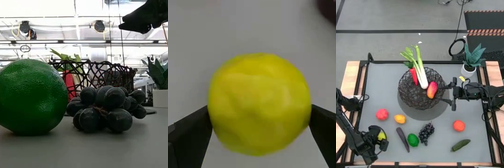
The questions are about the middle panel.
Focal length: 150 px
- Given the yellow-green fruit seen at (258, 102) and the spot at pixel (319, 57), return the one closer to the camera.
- the yellow-green fruit seen at (258, 102)
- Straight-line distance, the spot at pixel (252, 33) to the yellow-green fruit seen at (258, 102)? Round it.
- 0.09 metres
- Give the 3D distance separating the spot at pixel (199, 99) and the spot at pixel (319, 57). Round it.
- 0.13 metres
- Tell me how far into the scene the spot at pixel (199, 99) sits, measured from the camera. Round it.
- 0.15 metres
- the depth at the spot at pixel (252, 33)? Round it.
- 0.15 metres
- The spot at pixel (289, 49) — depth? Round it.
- 0.16 metres
